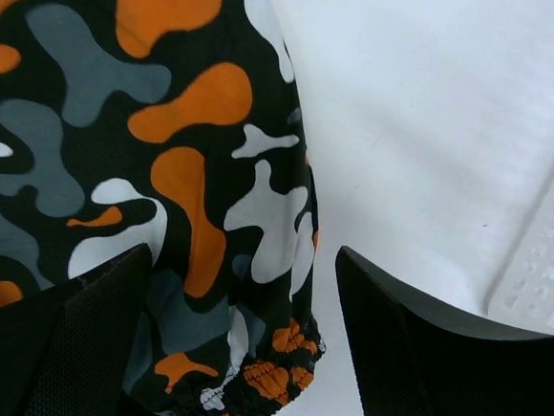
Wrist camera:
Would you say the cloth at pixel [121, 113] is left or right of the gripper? Confirmed: left.
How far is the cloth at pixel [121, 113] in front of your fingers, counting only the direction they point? Still 4 centimeters.
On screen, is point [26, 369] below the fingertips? Yes.
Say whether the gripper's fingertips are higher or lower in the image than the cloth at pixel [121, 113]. The gripper's fingertips are lower in the image.
